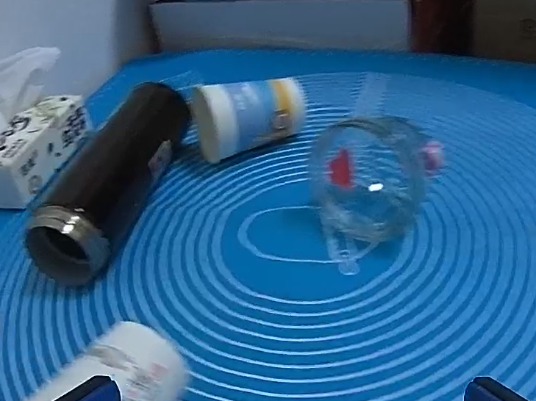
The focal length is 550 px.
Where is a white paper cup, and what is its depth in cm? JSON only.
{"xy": [243, 115], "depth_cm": 44.1}
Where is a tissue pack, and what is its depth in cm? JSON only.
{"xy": [2, 175], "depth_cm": 43.2}
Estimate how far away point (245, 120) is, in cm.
44.3
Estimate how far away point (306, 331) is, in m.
0.325
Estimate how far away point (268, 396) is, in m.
0.293
